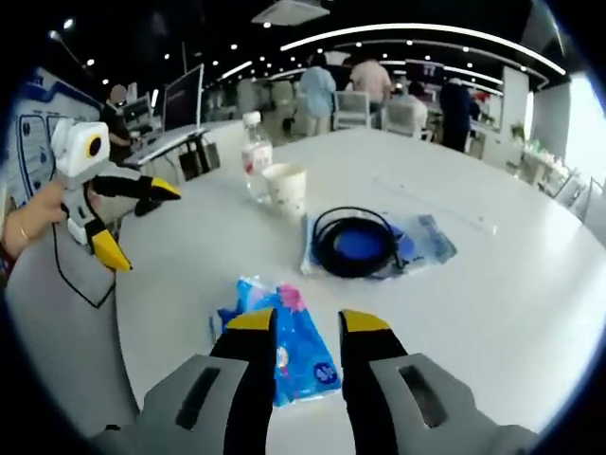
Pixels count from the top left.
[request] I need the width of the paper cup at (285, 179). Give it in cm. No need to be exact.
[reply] Roughly 6 centimeters
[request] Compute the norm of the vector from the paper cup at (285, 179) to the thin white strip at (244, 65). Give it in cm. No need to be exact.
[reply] Roughly 569 centimeters
